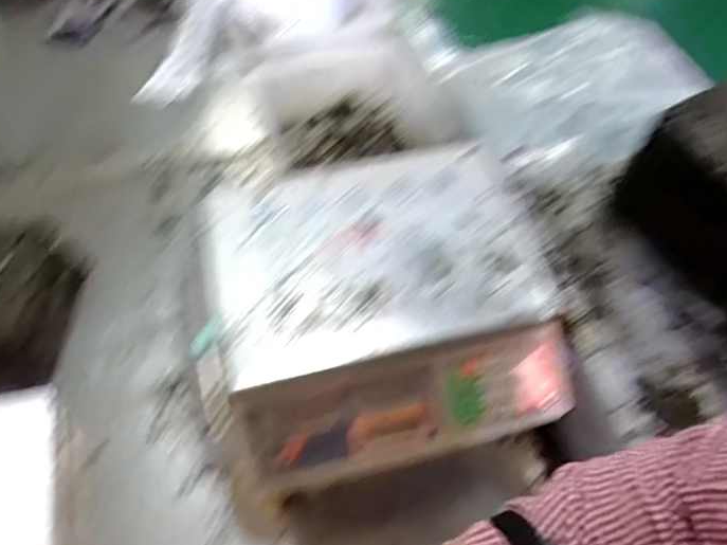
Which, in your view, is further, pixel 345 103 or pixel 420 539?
pixel 345 103

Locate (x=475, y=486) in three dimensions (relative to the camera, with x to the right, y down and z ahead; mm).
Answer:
(142, 270, 748)

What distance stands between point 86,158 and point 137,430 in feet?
1.911

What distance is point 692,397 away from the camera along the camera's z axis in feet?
2.046

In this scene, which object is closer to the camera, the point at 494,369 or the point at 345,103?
the point at 494,369

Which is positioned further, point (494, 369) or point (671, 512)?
point (494, 369)

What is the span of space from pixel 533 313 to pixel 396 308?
0.136m

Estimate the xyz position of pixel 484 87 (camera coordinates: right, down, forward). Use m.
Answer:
(0.177, -0.270, 0.871)

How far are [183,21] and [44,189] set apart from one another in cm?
40.2

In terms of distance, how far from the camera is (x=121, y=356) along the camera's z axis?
0.854m

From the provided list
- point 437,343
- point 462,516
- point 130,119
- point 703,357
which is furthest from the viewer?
point 130,119

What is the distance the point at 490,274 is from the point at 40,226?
0.626 m

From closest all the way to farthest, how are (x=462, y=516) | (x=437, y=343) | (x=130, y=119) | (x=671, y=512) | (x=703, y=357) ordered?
(x=671, y=512) → (x=437, y=343) → (x=703, y=357) → (x=462, y=516) → (x=130, y=119)

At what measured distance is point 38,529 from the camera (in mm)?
676

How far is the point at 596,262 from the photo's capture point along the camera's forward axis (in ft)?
2.331

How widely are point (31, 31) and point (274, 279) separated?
1020 mm

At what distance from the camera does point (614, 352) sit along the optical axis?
2.129 feet

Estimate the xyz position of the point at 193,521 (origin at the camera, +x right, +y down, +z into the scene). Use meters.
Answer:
(-0.209, 0.307, 0.748)

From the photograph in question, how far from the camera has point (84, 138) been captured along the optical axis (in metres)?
1.144

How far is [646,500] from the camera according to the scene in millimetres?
363

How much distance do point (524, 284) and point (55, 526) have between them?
58.0cm

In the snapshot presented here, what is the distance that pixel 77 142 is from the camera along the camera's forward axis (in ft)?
3.748

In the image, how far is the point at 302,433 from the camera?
0.564 meters
